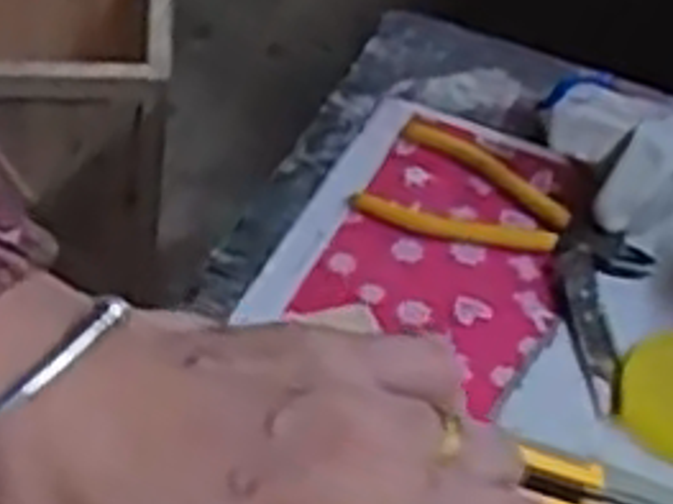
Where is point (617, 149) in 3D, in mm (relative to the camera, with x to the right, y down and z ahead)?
(149, -54, 761)

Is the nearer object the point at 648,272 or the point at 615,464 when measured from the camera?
the point at 615,464

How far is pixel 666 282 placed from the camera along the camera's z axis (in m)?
0.734

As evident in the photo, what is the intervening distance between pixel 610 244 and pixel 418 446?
0.457 meters

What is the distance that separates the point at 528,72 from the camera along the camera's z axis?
0.868 m

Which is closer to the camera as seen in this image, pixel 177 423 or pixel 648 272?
pixel 177 423

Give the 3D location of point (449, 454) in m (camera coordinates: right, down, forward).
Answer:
(0.024, 0.043, 0.303)

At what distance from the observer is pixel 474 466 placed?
1.001 ft

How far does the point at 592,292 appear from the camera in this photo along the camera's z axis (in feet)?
2.372

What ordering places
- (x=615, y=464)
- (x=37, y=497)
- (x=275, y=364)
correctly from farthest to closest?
(x=615, y=464) > (x=275, y=364) > (x=37, y=497)

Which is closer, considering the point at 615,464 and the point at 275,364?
the point at 275,364

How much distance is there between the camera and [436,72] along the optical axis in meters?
0.868

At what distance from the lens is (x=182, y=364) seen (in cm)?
29.2

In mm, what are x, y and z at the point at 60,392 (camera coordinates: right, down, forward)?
(-53, 27, 275)

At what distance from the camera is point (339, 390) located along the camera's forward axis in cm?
29.8

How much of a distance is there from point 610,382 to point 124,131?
760mm

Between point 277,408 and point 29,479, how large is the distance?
0.050 m

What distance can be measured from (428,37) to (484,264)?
0.646 feet

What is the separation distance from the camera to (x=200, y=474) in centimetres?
27.1

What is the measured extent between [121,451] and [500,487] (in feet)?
0.278

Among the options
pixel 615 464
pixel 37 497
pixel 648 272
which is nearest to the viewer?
pixel 37 497

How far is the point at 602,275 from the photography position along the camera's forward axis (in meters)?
0.731

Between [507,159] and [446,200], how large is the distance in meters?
0.055
